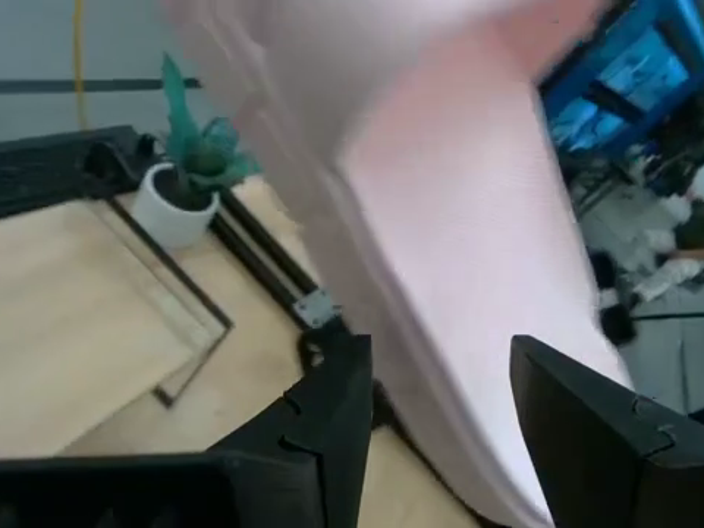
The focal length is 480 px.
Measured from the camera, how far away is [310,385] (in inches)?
3.10

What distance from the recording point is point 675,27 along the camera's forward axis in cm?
85.4

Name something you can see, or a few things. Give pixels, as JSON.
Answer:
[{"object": "pink sole", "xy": [468, 279]}]

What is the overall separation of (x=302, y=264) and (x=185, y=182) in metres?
0.245

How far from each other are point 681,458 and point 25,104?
2274mm

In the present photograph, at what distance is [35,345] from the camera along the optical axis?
0.391 metres

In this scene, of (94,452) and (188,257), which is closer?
(94,452)

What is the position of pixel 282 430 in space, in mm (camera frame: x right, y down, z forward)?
(-9, 22, 64)

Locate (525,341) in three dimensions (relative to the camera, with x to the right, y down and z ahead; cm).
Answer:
(3.7, 1.6, 9.7)

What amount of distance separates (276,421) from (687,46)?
3.958 ft

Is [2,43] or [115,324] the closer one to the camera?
[115,324]

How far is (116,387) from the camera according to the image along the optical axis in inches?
15.86

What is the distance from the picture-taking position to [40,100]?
191.4 centimetres

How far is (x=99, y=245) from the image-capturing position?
18.86 inches

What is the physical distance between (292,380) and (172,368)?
0.863 feet

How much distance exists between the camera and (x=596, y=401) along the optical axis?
2.67 inches

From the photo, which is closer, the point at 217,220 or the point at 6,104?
the point at 217,220

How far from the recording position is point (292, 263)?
79.6cm
